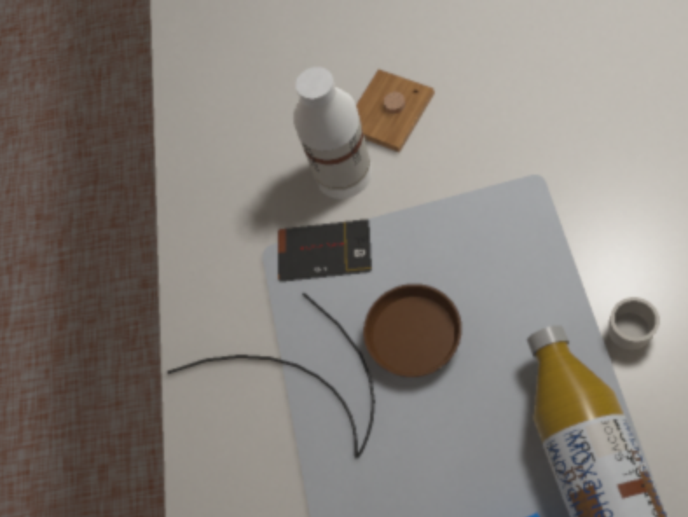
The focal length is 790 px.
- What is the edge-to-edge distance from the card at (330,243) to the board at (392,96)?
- 76 mm
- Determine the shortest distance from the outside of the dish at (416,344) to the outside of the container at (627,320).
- 117 mm
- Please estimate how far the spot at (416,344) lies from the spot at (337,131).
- 188 mm
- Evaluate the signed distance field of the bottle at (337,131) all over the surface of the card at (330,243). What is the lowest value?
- 26 mm
